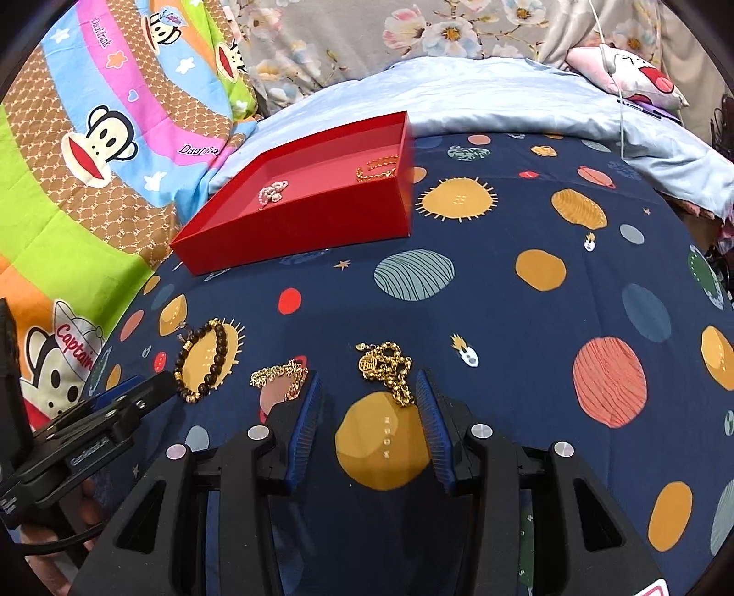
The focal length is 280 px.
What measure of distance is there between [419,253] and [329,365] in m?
0.10

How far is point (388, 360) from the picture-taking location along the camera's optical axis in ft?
0.47

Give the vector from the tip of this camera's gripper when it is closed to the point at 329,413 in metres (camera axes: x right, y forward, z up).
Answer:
(-0.021, 0.007, -0.017)

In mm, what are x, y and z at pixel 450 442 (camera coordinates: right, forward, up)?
(24, 74, -39)

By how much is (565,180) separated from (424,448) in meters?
0.27

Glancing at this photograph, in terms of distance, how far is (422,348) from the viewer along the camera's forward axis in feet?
0.47

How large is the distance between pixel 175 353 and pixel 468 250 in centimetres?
24.8

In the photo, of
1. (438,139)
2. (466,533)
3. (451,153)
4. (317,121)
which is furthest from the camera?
(317,121)

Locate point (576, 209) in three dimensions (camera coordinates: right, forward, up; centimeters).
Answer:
(17.2, 17.8, 8.2)

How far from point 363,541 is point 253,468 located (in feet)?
0.23

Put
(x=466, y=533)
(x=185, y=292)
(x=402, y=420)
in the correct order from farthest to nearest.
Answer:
(x=185, y=292)
(x=402, y=420)
(x=466, y=533)

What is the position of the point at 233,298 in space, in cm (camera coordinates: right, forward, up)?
(-11.5, 22.2, 0.9)

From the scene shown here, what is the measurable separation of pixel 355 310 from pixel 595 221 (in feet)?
0.66

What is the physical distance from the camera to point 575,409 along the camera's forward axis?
0.321ft

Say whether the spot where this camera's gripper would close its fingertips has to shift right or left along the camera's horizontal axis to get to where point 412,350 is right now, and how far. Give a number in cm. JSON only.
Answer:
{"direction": "right", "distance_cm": 2.2}

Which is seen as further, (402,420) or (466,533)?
(402,420)

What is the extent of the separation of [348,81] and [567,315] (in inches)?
46.42

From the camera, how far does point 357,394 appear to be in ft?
0.45

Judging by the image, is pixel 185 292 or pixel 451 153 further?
pixel 451 153

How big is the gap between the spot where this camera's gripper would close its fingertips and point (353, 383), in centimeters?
1.7

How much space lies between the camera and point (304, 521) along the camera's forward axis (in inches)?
3.98

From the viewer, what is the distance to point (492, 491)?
0.05 meters

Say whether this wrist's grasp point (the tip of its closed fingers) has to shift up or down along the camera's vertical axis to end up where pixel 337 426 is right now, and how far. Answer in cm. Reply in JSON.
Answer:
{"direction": "down", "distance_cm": 2.1}

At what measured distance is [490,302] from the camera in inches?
5.87

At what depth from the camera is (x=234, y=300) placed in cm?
22.0

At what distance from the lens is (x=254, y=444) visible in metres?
0.07

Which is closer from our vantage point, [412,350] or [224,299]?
[412,350]
